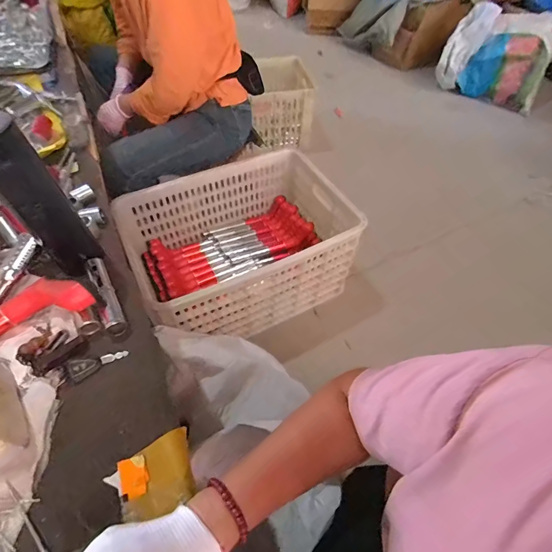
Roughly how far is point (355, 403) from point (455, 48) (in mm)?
2605

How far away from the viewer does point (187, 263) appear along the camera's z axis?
117.0cm

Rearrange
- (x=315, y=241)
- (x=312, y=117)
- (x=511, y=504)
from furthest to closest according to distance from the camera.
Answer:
1. (x=312, y=117)
2. (x=315, y=241)
3. (x=511, y=504)

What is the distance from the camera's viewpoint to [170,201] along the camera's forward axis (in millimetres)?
1113

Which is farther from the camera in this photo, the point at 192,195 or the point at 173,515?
the point at 192,195

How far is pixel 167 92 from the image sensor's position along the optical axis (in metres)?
1.003

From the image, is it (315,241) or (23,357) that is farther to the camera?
(315,241)

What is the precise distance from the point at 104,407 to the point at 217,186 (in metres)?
0.884

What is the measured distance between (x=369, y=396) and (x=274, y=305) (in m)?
0.699

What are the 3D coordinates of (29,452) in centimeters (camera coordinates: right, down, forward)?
(-27.0, 19.4, 36.5)

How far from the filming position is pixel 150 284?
3.629 ft

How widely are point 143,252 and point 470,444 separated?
1.089 m

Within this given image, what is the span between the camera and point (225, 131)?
114.5cm

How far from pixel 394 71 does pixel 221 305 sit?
2447 mm

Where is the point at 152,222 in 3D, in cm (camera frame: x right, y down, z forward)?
(-40.7, -17.7, 109.4)

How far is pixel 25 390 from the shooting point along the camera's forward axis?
0.405 metres

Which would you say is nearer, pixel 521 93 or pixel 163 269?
pixel 163 269

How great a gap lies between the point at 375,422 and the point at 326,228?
2.925ft

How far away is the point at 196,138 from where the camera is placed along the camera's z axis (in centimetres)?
111.7

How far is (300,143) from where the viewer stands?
5.915ft

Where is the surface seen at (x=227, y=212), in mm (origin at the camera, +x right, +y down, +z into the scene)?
(-183, -237, 1247)

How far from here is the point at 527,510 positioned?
175 millimetres

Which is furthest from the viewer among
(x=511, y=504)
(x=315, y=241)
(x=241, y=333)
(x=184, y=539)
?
(x=315, y=241)
